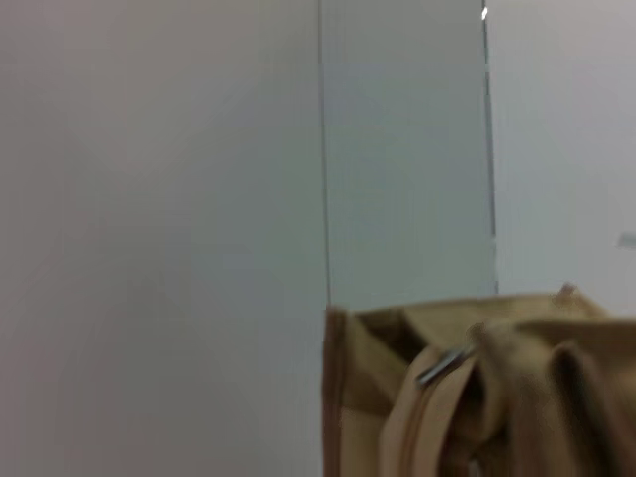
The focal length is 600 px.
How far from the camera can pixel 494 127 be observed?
96.3 cm

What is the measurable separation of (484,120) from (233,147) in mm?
535

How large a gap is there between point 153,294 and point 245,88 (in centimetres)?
22.2

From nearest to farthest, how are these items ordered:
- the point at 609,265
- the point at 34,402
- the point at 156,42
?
the point at 34,402
the point at 156,42
the point at 609,265

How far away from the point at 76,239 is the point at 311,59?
33.3cm

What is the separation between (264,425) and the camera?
0.57 meters

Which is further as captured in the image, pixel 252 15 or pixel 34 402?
pixel 252 15

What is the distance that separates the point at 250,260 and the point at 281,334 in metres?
0.08

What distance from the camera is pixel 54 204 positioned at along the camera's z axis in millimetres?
457

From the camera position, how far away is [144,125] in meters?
0.51

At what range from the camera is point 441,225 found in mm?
843

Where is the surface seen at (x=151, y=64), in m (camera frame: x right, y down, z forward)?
(-0.135, -0.150, 0.517)

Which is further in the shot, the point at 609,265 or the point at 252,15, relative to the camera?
the point at 609,265

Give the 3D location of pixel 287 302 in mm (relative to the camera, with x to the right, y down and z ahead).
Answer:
(-24, 62, 608)

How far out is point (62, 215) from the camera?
0.46m

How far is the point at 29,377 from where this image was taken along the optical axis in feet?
1.41

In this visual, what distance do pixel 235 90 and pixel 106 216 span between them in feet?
0.59

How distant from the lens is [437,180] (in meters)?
0.84

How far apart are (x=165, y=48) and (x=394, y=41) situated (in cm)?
35.7

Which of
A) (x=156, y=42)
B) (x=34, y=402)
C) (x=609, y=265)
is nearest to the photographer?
(x=34, y=402)

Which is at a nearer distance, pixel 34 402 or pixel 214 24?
pixel 34 402

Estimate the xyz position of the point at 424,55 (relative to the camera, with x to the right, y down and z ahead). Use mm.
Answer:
(156, -256, 836)

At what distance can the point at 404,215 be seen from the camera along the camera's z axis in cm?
77.6
